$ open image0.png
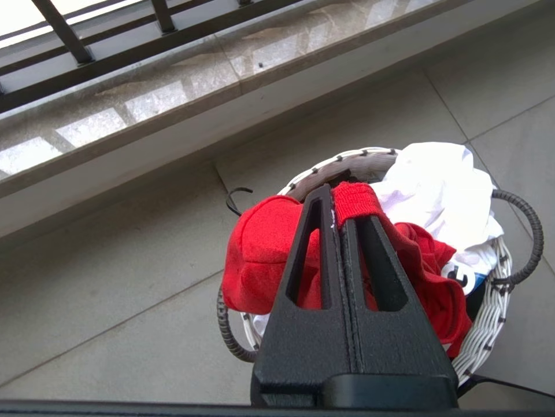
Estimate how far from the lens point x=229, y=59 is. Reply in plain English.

In this image, the depth of point x=229, y=59 is roughly 64.5 centimeters.

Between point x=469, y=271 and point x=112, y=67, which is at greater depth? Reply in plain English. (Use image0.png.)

Between point x=469, y=271 and point x=112, y=67, the object deeper in the scene is point x=112, y=67.

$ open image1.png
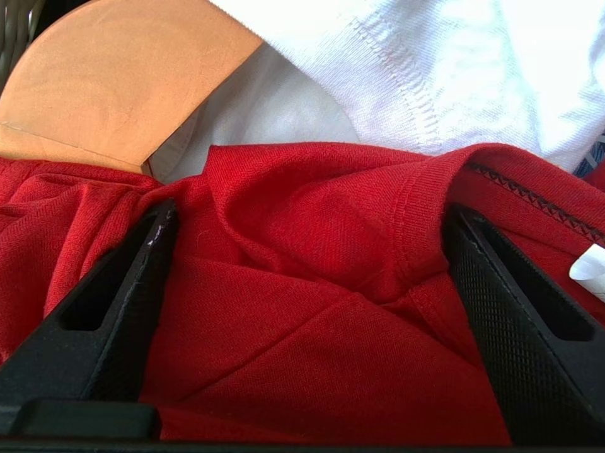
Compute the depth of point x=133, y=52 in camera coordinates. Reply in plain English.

Point x=133, y=52 has a depth from the camera of 11.2 centimeters.

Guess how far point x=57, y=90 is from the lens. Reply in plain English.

From the lens, point x=57, y=90 is about 11.4 centimeters away.

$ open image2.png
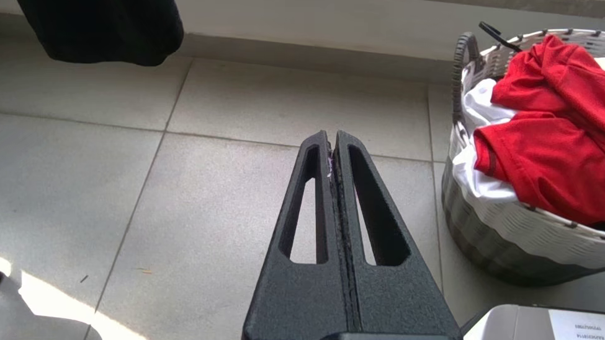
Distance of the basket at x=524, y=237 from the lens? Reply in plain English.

The estimated depth of the basket at x=524, y=237 from the camera is 53.5 centimeters.

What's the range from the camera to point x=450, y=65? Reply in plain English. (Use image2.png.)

The camera depth at point x=450, y=65 is 97.8 centimeters.

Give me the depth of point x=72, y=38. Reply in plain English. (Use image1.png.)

Point x=72, y=38 lies at roughly 10.8 centimeters from the camera.

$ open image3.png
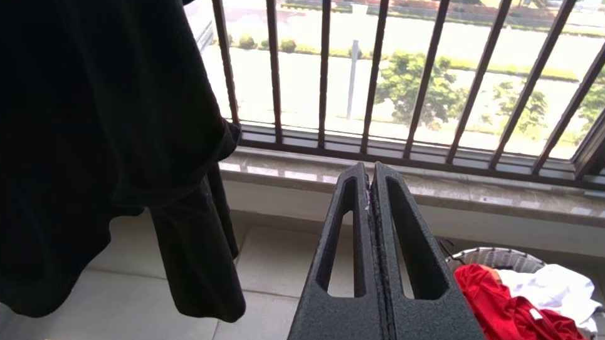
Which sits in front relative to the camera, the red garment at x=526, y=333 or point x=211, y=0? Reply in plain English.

Looking at the red garment at x=526, y=333 and point x=211, y=0, what sits nearer the lens is the red garment at x=526, y=333.

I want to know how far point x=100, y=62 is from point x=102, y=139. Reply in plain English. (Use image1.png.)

distance from point x=100, y=62 to point x=102, y=139 is roughly 2.2 centimeters

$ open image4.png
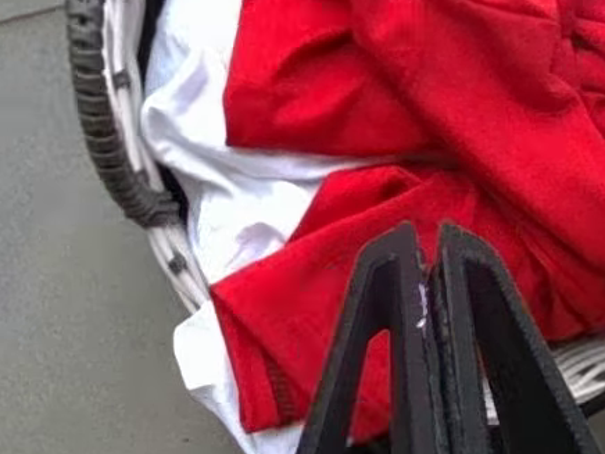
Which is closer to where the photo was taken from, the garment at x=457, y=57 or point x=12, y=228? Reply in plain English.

Looking at the garment at x=457, y=57 and point x=12, y=228, the camera sits closer to the garment at x=457, y=57.

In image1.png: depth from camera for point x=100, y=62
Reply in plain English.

The distance between the lens and point x=100, y=62 is 11.2 centimeters.

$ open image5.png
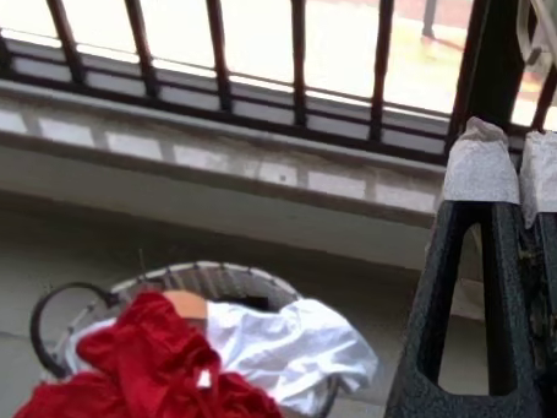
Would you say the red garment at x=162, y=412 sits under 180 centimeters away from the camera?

yes

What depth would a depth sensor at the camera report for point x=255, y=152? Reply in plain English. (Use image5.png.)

Seen from the camera, point x=255, y=152 lies at a depth of 141.8 centimeters.

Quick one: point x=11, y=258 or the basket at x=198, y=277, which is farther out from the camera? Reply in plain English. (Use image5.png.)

Seen from the camera, of the basket at x=198, y=277 and point x=11, y=258 the further one is point x=11, y=258.

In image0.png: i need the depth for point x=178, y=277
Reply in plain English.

The distance from the camera to point x=178, y=277 is 83.3 centimeters.

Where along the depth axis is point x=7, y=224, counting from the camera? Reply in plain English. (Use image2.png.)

Point x=7, y=224 is at a depth of 78.1 centimeters.

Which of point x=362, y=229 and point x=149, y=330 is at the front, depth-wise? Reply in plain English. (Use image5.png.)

In the depth comparison of point x=362, y=229 and point x=149, y=330, the closer one is point x=149, y=330.

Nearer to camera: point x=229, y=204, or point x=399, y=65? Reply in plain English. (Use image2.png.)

Looking at point x=229, y=204 and point x=399, y=65, what sits nearer the lens is point x=229, y=204.

